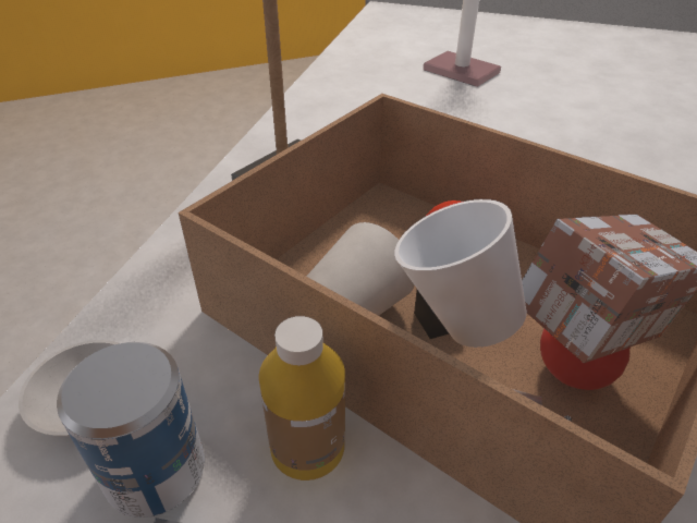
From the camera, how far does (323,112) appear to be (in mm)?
877

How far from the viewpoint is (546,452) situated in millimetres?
339

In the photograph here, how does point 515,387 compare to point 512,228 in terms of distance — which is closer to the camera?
point 512,228

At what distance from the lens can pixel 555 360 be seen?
0.455 m

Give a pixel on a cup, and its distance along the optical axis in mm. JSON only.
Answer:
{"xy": [471, 283], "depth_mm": 355}

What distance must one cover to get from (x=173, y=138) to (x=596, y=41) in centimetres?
197.1

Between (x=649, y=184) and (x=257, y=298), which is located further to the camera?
(x=649, y=184)

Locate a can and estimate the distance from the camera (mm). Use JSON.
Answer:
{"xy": [133, 427], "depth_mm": 330}

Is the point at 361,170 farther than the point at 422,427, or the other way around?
the point at 361,170

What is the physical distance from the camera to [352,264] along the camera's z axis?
0.482m

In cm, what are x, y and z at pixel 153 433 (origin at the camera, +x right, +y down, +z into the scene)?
(-12.0, 10.5, 34.2)

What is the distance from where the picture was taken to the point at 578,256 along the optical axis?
378 mm

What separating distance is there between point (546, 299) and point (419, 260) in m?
0.094

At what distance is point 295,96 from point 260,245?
432 millimetres

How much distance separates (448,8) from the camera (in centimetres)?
127.1

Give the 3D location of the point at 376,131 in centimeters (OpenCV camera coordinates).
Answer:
(3.3, -15.4, 66.4)

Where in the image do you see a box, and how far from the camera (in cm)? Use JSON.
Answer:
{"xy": [610, 282], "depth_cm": 36.2}

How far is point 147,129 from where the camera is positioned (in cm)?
266.0

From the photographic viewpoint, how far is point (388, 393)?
16.35 inches

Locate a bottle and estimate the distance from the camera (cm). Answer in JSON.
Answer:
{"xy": [304, 401], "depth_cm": 35.9}

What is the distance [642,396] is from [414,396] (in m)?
0.218
